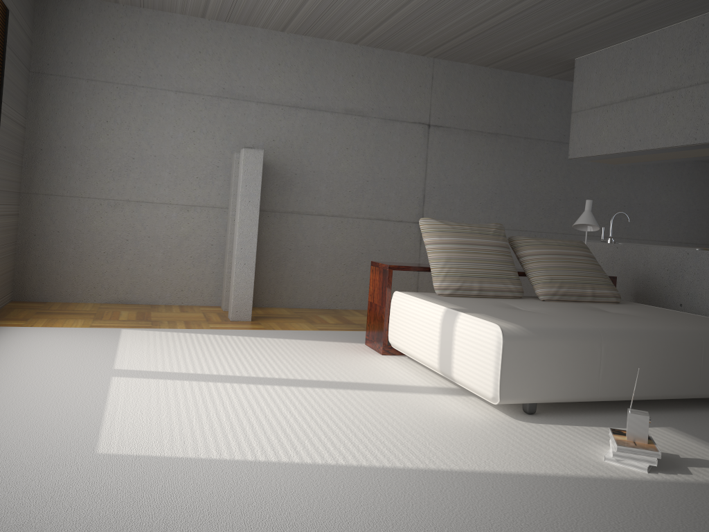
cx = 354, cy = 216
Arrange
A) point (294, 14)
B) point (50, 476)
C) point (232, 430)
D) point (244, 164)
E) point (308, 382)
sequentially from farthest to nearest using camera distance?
1. point (294, 14)
2. point (244, 164)
3. point (308, 382)
4. point (232, 430)
5. point (50, 476)

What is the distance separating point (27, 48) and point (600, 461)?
6007mm

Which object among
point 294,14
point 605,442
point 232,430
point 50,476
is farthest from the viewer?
point 294,14

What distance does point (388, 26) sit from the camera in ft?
21.4

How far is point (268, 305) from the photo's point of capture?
697 centimetres

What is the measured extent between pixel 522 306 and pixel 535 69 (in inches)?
170

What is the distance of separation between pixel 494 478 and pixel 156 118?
5.27 metres

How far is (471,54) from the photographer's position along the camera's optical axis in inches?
288

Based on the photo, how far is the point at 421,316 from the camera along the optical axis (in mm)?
4286

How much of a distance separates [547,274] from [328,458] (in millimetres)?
2890

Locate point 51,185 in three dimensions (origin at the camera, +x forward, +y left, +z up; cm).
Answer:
(624, 309, 32)

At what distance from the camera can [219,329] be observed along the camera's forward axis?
5.44 meters

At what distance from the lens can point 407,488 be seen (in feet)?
7.93

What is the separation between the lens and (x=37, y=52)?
6.18 metres

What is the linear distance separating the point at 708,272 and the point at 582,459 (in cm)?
322

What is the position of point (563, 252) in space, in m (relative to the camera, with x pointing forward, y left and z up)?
(5.16, -1.77, -0.30)

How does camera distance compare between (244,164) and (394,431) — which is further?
(244,164)

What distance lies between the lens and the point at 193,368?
4008 millimetres

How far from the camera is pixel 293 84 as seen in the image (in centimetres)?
703

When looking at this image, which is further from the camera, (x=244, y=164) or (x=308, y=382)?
(x=244, y=164)

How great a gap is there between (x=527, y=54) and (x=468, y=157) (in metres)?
1.42

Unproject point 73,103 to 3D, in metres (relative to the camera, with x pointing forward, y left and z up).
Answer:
(6.29, 2.89, 1.17)

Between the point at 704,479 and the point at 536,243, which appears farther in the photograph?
the point at 536,243
